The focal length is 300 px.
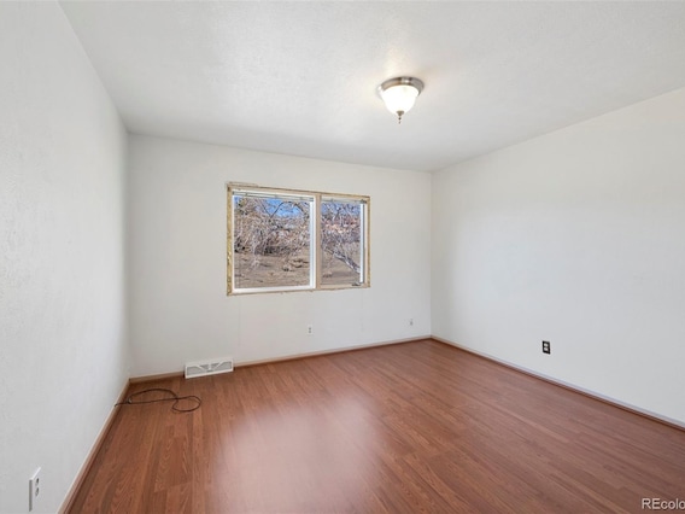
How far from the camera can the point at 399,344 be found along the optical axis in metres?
4.40

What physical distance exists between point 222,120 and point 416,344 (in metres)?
3.71

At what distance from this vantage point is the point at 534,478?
180 cm

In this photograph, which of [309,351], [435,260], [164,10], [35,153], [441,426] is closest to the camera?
[35,153]

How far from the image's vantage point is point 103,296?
2131 mm

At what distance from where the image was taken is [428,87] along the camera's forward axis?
2203 mm

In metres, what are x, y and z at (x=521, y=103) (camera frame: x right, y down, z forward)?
(1.43, -1.23, 2.48)

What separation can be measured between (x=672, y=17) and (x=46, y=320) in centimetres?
336

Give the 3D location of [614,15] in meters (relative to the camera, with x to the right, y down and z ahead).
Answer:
(1.36, -1.21, 1.56)

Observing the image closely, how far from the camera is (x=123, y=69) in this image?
193cm

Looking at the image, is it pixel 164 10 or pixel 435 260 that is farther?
pixel 435 260

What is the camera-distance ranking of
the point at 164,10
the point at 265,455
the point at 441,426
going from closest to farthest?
1. the point at 164,10
2. the point at 265,455
3. the point at 441,426

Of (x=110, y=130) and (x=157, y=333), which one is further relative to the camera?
(x=157, y=333)

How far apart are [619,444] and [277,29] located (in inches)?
133

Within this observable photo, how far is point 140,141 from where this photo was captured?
9.91ft

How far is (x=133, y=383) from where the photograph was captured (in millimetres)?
2970

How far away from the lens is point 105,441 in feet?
6.78

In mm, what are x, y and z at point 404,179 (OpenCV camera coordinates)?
(905, -1140, 4485)

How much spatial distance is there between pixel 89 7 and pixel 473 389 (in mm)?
3845

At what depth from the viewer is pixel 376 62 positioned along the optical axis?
74.7 inches

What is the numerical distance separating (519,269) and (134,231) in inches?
162

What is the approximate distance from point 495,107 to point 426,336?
326 cm

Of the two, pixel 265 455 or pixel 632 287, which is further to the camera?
pixel 632 287
